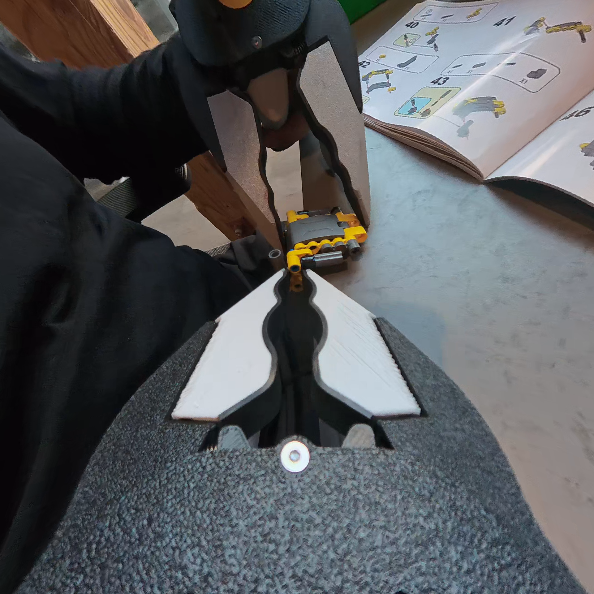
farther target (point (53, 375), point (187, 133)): point (187, 133)
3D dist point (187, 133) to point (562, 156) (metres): 0.31
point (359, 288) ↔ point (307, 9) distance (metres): 0.15
